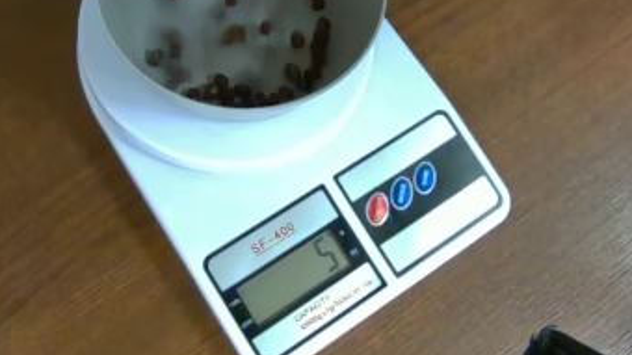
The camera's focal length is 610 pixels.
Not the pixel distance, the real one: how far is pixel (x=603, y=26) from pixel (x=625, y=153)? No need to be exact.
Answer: 8 centimeters.
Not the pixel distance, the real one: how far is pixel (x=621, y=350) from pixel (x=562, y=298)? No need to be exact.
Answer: 4 centimeters.
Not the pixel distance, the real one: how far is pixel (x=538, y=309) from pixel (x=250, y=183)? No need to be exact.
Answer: 16 centimeters.
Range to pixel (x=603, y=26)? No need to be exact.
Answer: 37 centimeters.
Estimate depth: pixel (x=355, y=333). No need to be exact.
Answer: 30 centimeters.
